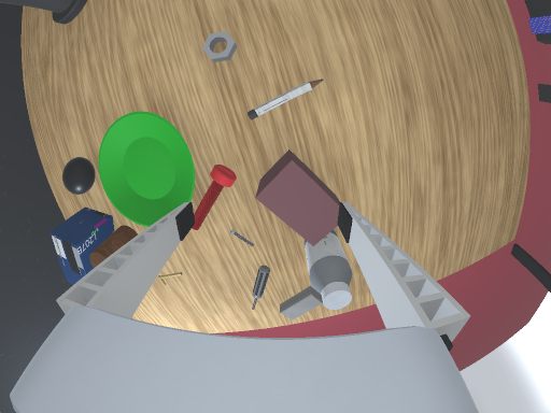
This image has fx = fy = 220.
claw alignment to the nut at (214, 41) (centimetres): 6.3 left, then 15.8 up
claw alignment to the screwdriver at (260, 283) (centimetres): 1.7 left, then 16.9 down
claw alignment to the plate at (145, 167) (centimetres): 17.0 left, then 1.0 up
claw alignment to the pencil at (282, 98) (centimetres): 1.3 right, then 8.5 up
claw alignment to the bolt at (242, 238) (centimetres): 4.0 left, then 9.4 down
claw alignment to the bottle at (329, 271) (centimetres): 6.3 right, then 8.6 down
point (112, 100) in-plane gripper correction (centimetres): 22.1 left, then 11.1 up
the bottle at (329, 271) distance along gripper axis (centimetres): 4.5
